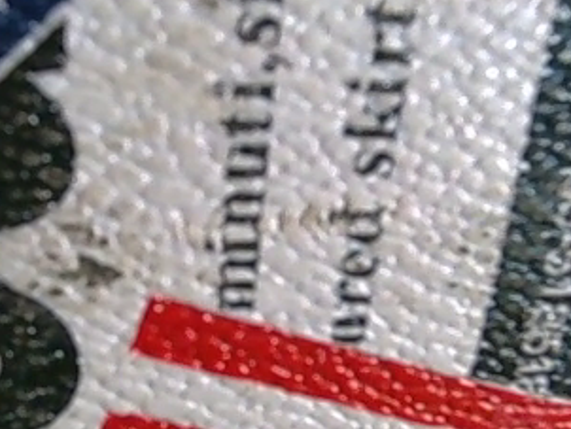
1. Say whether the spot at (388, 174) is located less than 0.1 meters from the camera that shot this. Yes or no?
yes
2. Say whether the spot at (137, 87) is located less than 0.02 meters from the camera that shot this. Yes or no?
no
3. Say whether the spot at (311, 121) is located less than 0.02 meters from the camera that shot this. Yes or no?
no
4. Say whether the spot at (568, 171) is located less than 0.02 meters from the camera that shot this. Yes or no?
no
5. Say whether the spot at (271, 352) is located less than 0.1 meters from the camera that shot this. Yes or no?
yes
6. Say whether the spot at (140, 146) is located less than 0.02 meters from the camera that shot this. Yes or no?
no
